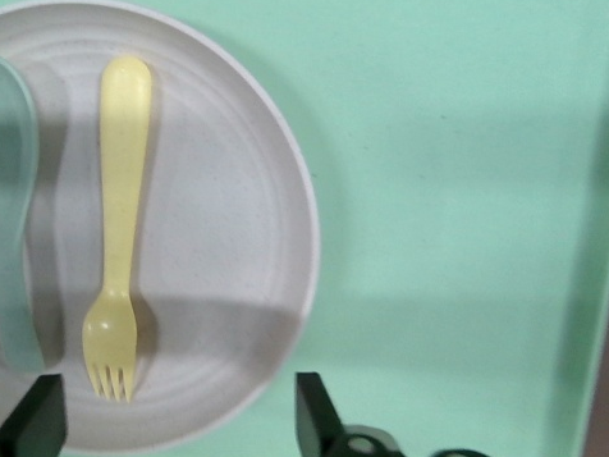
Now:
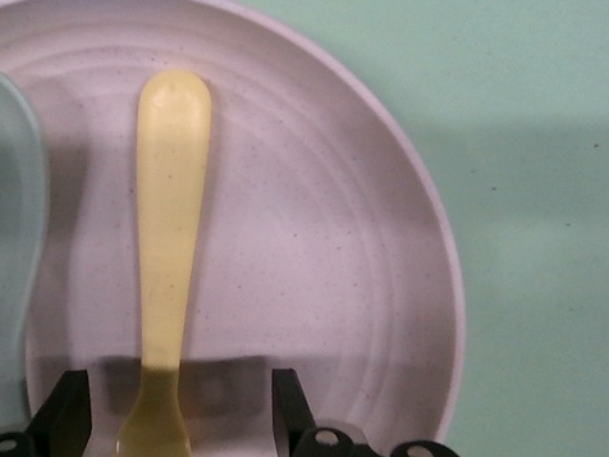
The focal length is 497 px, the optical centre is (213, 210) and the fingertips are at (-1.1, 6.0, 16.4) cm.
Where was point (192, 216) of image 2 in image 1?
[138, 163]
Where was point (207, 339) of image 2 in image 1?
[152, 251]
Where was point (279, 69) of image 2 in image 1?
[197, 57]
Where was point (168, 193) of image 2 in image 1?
[121, 146]
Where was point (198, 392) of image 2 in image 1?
[145, 288]
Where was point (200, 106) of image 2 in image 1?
[143, 83]
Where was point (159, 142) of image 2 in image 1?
[114, 109]
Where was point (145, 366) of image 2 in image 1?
[106, 268]
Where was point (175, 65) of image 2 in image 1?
[127, 53]
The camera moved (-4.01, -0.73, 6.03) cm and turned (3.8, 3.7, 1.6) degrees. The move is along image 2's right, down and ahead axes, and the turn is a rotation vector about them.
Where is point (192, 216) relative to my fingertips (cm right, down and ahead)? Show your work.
Same point in image 1: (138, 163)
Lens distortion: small
Without the rotation = (138, 163) rotated by (-3.8, -3.7, -1.6) degrees = (104, 198)
Disparity in x = 104 - 192 = -88 px
Pixels from centre = 104 - 213 = -109 px
Depth = (focal length × move right - pixels from centre × move ahead) / disparity = (497 × (-4.01) - (-109) × 6.03) / (-88) = (-1992.97 - (-657.27)) / (-88) = -1335.7 / (-88) = 15.2 cm
Right of the camera = (x - centre x) × depth / focal length = (192 - 213) × 15.2 / 497 = -0.6 cm
Down from the camera = (y - centre y) × depth / focal length = (216 - 210) × 15.2 / 497 = 0.2 cm
Offset = (right, down, depth) - fingertips = (-0.6, 0.2, 15.2) - (-1.1, 6.0, 16.4) = (0.5, -5.8, -1.2) cm
Between the fingers? no
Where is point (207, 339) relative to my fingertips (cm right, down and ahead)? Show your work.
Same point in image 1: (152, 251)
Lens distortion: small
Without the rotation = (152, 251) rotated by (-3.8, -3.7, -1.6) degrees = (120, 287)
Disparity in x = 120 - 207 = -87 px
Pixels from centre = 120 - 213 = -93 px
Depth = (focal length × move right - pixels from centre × move ahead) / disparity = (497 × (-4.01) - (-93) × 6.03) / (-87) = (-1992.97 - (-560.79)) / (-87) = -1432.18 / (-87) = 16.5 cm
Right of the camera = (x - centre x) × depth / focal length = (207 - 213) × 16.5 / 497 = -0.2 cm
Down from the camera = (y - centre y) × depth / focal length = (339 - 210) × 16.5 / 497 = 4.3 cm
Offset = (right, down, depth) - fingertips = (-0.2, 4.3, 16.5) - (-1.1, 6.0, 16.4) = (0.9, -1.7, 0.1) cm
Between the fingers? maybe
